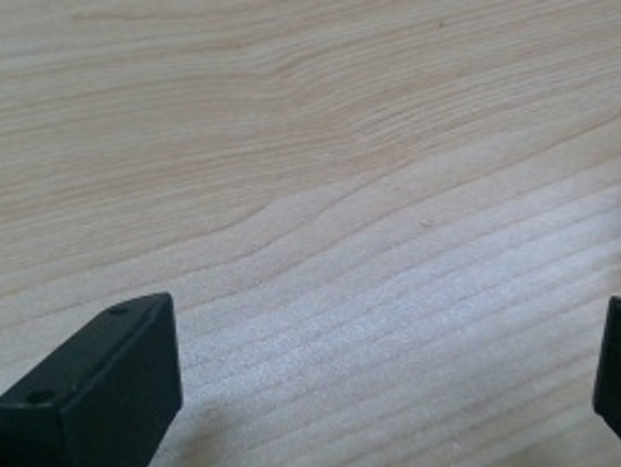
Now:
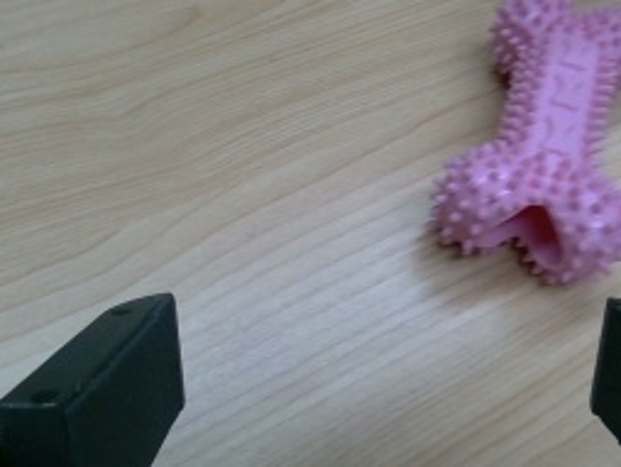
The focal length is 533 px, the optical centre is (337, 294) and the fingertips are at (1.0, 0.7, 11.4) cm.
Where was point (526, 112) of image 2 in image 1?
out of view
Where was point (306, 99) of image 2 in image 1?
[485, 71]
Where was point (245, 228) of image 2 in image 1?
[419, 217]
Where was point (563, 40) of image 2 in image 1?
out of view
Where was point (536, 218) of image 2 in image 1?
out of view
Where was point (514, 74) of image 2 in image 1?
out of view
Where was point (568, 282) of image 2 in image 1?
out of view
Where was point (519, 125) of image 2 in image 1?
out of view
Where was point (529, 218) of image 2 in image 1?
out of view
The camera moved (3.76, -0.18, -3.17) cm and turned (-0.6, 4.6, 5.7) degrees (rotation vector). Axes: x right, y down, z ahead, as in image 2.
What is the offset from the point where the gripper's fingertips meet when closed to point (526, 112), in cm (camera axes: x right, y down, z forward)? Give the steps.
Match in image 1: out of view, so can't triangulate
Depth ≈ 16.5 cm
Right of the camera = (x − centre x) × depth ÷ focal length = (526 − 337) × 16.5 ÷ 533 = 5.9 cm
Down from the camera = (y − centre y) × depth ÷ focal length = (112 − 294) × 16.5 ÷ 533 = -5.6 cm
Offset = (right, down, depth) − fingertips = (5.9, -5.6, 16.5) − (1.0, 0.7, 11.4) = (4.9, -6.3, 5.1) cm
Would closing now pinch that exact spot? no
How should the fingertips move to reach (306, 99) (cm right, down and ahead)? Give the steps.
Match in image 1: (485, 71)
Lens distortion: small
With the camera's turn undone = (485, 71) rotated by (0.6, -4.6, -5.7) degrees = (418, 57)
Parallax in x = 418 − 306 = 112 px
Pixels from centre = 418 − 337 = 81 px
Depth = (focal length × move right − pixels from centre × move ahead) ÷ parallax = (533 × 3.76 − 81 × (-3.17)) ÷ 112 = (2004.08 − (-256.77)) ÷ 112 = 2260.85 ÷ 112 = 20.2 cm
Right of the camera = (x − centre x) × depth ÷ focal length = (306 − 337) × 20.2 ÷ 533 = -1.2 cm
Down from the camera = (y − centre y) × depth ÷ focal length = (99 − 294) × 20.2 ÷ 533 = -7.4 cm
Offset = (right, down, depth) − fingertips = (-1.2, -7.4, 20.2) − (1.0, 0.7, 11.4) = (-2.2, -8.1, 8.8) cm
Would closing now pinch that exact spot? no
